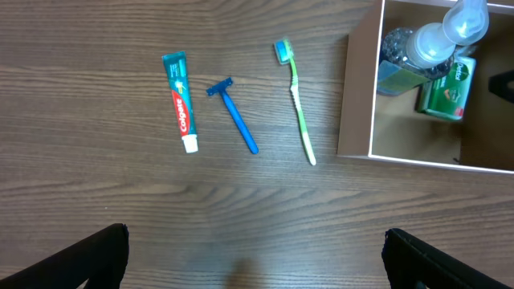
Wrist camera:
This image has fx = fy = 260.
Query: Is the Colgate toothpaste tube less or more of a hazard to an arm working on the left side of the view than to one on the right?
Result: more
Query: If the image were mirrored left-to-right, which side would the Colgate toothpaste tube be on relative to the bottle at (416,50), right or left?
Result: right
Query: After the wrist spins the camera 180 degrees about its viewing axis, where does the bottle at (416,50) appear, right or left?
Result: left
